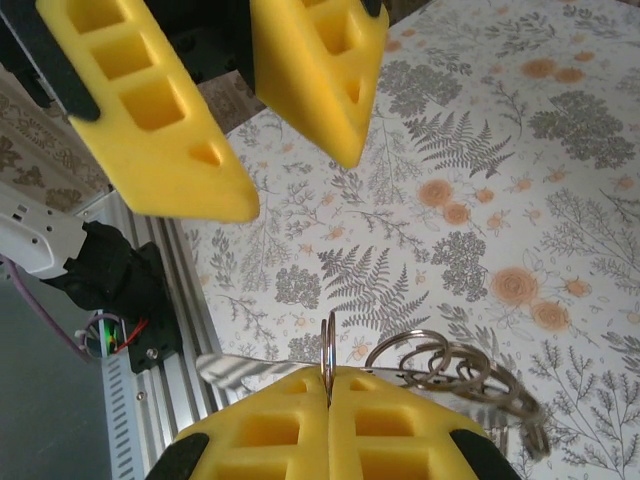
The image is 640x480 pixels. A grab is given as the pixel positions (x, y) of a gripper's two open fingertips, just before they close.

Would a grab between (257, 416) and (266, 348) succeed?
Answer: Yes

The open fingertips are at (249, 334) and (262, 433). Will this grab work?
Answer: Yes

